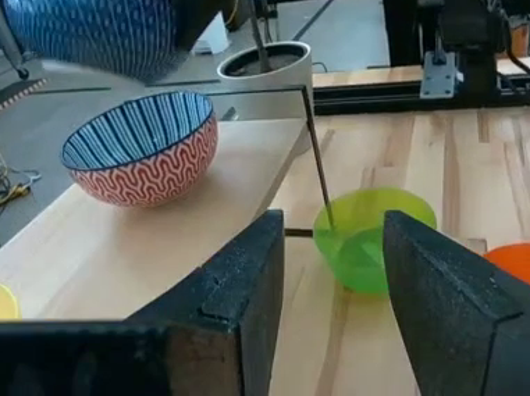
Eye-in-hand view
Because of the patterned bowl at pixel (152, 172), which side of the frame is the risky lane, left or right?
Left.
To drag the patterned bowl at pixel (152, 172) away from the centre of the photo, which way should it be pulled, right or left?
Left.
